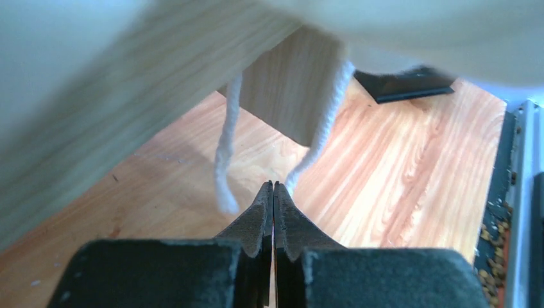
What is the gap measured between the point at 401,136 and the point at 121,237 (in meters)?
0.278

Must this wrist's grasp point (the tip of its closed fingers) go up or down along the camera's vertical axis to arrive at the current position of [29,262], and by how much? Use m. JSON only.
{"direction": "down", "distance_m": 0.040}

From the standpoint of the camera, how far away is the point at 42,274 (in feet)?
0.480

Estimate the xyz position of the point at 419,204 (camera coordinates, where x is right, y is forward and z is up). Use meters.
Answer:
(0.128, 0.248, -0.043)

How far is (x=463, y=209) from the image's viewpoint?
0.258 metres

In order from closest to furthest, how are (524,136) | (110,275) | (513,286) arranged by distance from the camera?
(110,275), (513,286), (524,136)

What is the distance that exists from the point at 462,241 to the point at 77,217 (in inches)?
11.43

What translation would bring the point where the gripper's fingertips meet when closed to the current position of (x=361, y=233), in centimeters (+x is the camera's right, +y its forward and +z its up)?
(6.6, 6.4, -4.2)

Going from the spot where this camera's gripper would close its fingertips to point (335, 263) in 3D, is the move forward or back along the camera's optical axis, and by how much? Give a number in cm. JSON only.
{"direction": "back", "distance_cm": 11.7}

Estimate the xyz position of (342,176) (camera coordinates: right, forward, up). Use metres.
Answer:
(0.058, 0.245, -0.017)

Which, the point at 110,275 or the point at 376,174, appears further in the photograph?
the point at 376,174

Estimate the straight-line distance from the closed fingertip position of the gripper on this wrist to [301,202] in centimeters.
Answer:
7.3

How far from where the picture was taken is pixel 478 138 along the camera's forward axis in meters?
0.343

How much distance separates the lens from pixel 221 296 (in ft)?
0.100

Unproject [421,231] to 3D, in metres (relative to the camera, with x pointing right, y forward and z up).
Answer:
(0.120, 0.229, -0.062)

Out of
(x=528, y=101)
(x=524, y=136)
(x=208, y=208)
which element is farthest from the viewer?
(x=528, y=101)

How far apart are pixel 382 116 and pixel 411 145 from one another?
4.6 cm

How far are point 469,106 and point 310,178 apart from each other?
0.306 meters

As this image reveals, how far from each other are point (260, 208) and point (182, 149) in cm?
13.6

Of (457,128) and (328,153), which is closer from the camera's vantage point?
(328,153)

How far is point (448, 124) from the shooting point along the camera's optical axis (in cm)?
34.5

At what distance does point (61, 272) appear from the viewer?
149 mm

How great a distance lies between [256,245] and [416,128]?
0.305 metres

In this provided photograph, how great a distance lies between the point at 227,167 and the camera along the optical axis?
219 millimetres

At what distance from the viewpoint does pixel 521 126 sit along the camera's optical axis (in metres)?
0.421

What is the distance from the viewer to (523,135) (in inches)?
15.51

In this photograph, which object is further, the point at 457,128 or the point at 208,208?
the point at 457,128
